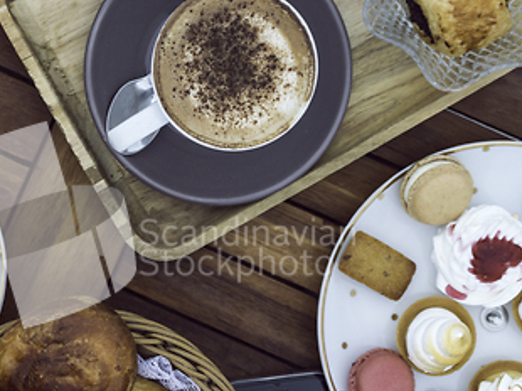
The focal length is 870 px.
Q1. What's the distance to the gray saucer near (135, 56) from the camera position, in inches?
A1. That's 21.1 inches.

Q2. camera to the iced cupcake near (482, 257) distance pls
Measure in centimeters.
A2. The camera is 56.6 centimeters from the iced cupcake near (482, 257).

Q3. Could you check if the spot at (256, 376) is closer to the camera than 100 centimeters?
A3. Yes.

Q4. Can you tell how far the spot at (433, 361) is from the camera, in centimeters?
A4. I'd estimate 57.4 centimeters.

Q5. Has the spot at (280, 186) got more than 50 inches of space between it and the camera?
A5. No.

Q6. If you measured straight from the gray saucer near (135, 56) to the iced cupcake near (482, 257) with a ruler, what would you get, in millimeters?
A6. Looks like 260 millimeters.

